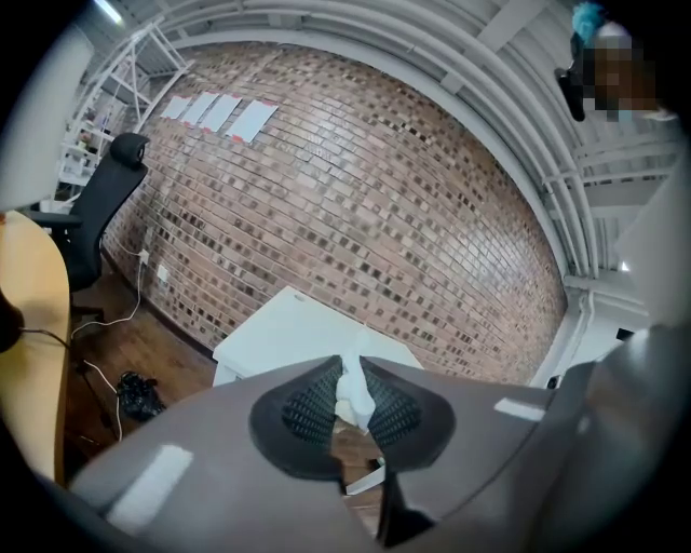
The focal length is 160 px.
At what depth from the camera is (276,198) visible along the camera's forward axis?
0.767 meters

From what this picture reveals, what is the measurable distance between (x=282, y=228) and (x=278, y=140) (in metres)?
0.516

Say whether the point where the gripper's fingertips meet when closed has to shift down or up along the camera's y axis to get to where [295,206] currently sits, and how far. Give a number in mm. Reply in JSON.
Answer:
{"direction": "up", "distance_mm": 412}

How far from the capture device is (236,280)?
80.3cm

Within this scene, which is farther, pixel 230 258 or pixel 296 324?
pixel 230 258

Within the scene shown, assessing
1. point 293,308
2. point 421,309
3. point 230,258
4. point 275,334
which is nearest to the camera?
point 275,334

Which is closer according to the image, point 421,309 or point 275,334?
point 275,334

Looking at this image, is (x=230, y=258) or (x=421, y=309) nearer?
(x=230, y=258)

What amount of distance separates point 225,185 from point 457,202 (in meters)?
1.400

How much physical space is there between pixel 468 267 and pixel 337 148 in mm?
1099

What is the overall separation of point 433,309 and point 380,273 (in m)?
0.441

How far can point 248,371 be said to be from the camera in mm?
266

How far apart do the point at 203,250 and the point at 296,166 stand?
0.702 meters

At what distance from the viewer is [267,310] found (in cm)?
49.9

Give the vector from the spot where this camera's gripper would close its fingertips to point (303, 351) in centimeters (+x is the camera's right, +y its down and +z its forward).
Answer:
(-12.3, 15.6, 31.0)

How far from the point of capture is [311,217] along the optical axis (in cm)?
80.2

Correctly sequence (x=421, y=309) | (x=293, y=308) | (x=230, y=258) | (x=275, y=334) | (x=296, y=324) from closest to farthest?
1. (x=275, y=334)
2. (x=296, y=324)
3. (x=293, y=308)
4. (x=230, y=258)
5. (x=421, y=309)

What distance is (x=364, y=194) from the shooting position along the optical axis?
81.2cm

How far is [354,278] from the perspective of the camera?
87.3 cm

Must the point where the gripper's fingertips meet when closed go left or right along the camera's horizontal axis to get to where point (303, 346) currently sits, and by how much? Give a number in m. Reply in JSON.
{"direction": "left", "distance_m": 0.129}

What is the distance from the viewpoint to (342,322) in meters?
0.780

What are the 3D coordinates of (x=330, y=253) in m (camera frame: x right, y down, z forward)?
(-0.077, -0.119, 0.840)

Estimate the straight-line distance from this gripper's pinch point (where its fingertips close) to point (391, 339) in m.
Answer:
0.917

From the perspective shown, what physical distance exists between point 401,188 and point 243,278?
1008mm

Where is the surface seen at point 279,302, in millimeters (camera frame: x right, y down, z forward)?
(-258, 105, 601)

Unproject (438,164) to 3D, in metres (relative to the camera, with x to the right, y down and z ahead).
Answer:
(0.588, -0.704, 0.826)

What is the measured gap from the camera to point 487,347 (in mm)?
1096
